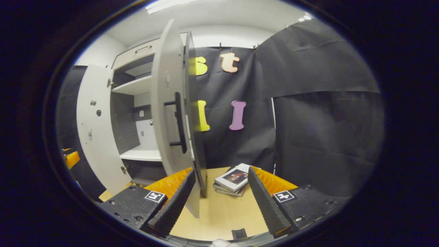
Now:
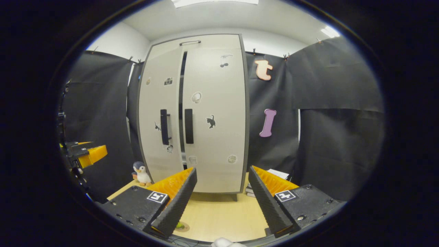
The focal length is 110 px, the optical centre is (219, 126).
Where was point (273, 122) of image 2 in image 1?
[244, 114]
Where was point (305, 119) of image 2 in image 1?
[277, 108]
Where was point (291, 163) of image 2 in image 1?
[270, 155]
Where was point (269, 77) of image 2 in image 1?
[236, 68]
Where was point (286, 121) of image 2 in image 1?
[258, 112]
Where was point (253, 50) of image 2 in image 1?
[220, 44]
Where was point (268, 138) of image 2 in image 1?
[240, 130]
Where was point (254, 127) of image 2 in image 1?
[224, 120]
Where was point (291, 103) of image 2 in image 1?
[262, 92]
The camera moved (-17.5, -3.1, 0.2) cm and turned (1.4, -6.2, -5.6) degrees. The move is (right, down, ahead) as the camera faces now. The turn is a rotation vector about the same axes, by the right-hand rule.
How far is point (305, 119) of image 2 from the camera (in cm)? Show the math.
Same point in image 1: (277, 108)
Lens distortion: too large to triangulate
Depth by eye ~ 76.5 cm
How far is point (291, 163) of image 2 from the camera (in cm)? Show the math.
Same point in image 1: (270, 155)
Lens distortion: too large to triangulate
Depth by eye ~ 97.3 cm
